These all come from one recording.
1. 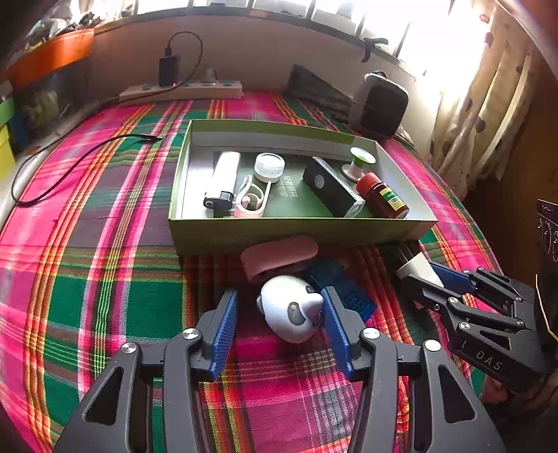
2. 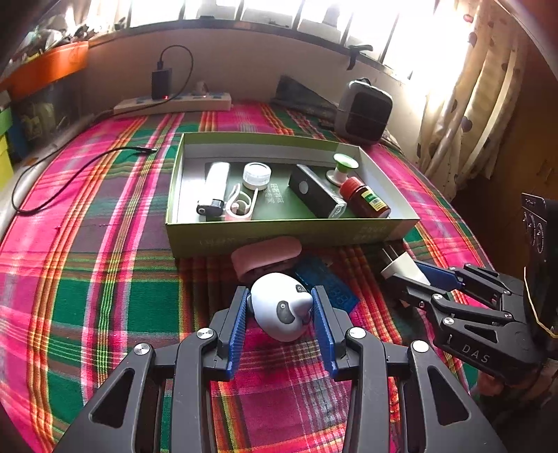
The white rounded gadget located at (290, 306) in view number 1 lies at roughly 4.2 inches from the camera.
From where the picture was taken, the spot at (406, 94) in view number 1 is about 12.1 inches away.
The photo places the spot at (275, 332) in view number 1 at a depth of 4.3 inches.
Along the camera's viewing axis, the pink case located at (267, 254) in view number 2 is 5.6 inches out.
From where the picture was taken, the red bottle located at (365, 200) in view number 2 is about 8.1 inches away.
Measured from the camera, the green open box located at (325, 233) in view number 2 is 6.6 inches away.
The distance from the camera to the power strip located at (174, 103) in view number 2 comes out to 13.0 inches.
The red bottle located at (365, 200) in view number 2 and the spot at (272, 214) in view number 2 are 3.8 inches apart.
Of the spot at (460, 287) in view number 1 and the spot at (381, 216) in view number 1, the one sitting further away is the spot at (381, 216) in view number 1.
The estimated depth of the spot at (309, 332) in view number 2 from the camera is 5.3 inches.
